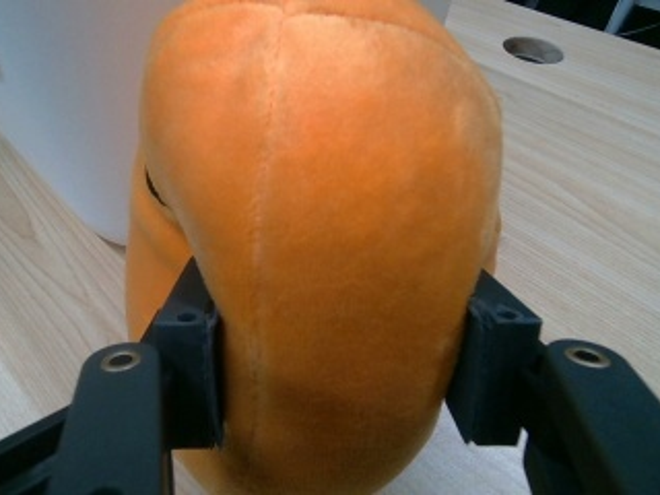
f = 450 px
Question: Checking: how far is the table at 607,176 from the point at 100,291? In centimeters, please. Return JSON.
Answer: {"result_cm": 29.2}

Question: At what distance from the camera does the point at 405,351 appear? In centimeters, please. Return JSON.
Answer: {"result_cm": 7.6}

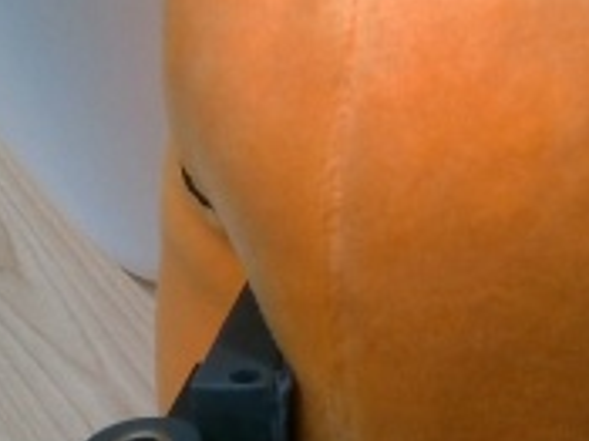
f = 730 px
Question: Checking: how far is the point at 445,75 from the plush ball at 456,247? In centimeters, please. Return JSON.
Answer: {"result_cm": 1.5}

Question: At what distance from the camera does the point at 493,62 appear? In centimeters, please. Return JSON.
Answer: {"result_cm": 6.4}

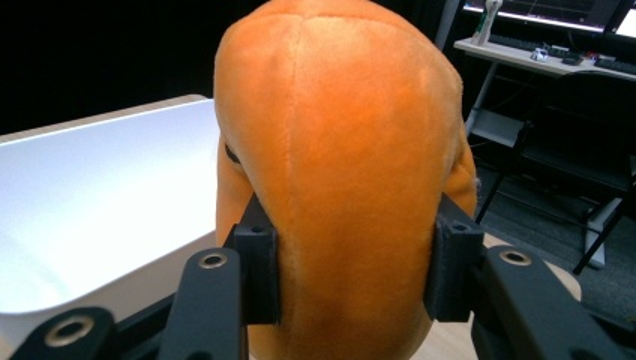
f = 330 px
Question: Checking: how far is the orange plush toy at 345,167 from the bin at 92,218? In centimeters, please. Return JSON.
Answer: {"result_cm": 34.1}

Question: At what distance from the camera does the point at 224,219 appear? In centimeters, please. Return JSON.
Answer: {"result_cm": 10.2}

